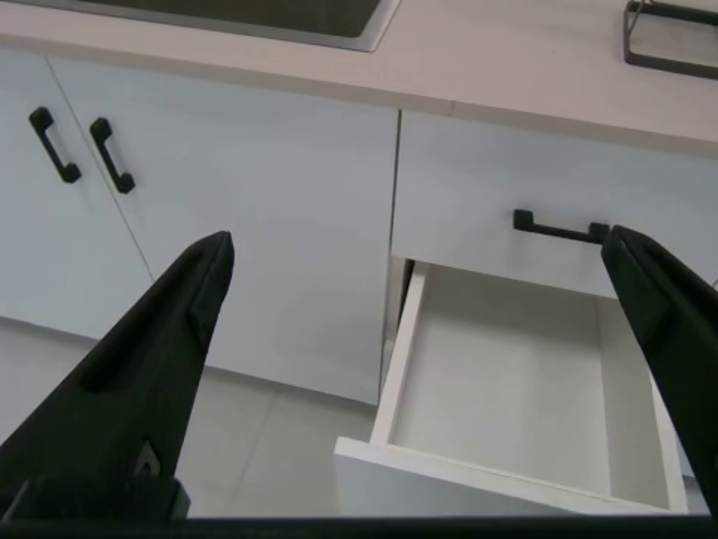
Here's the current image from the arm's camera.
please estimate depth for the surface at [711, 213]

47.1 cm

please estimate depth for the surface at [706, 190]

45.4 cm

please estimate depth for the surface at [353, 431]

101.5 cm

please estimate depth for the surface at [296, 123]

52.4 cm

please estimate depth for the surface at [654, 80]

47.7 cm

please estimate depth for the surface at [106, 120]

60.2 cm

the depth at the surface at [621, 355]?

66.0 cm

